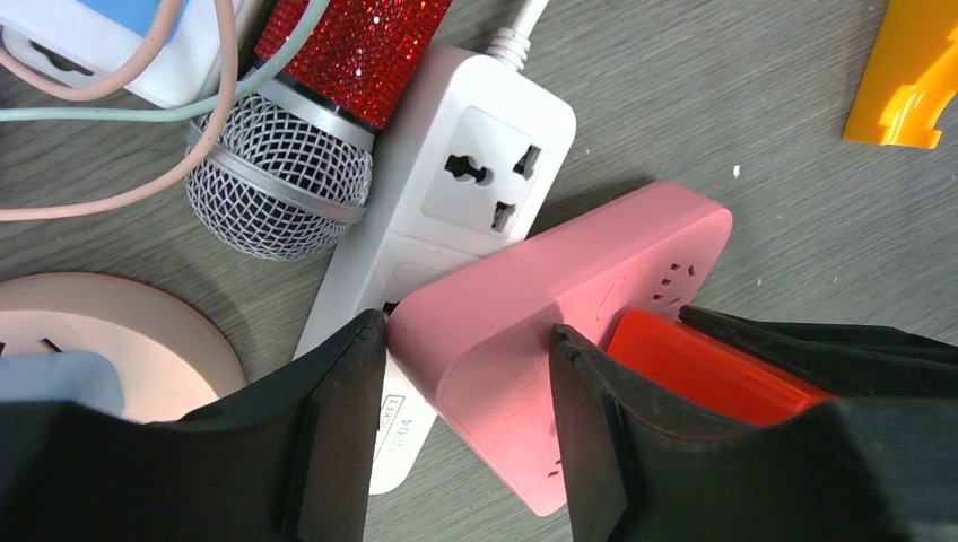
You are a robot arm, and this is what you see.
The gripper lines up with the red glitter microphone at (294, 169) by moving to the left.
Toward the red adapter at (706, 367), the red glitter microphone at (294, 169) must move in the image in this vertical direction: down.
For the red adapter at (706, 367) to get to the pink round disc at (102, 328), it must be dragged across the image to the left.
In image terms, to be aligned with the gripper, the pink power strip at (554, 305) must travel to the left.
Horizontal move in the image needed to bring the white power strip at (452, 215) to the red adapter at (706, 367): right.
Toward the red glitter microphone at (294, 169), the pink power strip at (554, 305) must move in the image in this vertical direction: up.
